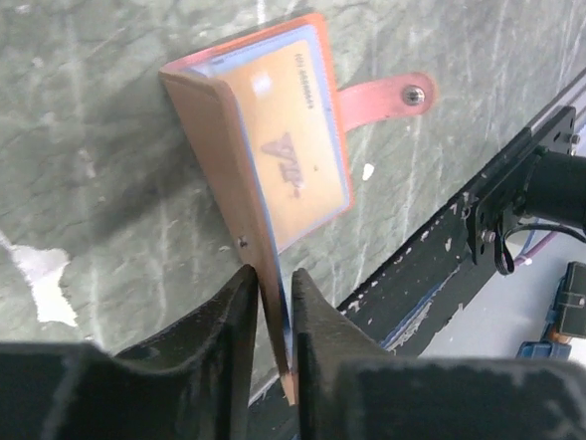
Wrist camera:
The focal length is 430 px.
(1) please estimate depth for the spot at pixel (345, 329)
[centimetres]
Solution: 9.2 centimetres
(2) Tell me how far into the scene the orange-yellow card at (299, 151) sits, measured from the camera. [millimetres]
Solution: 204 millimetres
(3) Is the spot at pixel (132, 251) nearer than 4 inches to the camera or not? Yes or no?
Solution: No
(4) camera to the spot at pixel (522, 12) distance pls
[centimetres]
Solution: 33.0 centimetres
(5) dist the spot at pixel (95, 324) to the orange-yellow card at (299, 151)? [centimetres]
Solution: 11.6 centimetres
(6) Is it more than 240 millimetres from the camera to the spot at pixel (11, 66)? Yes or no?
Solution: No
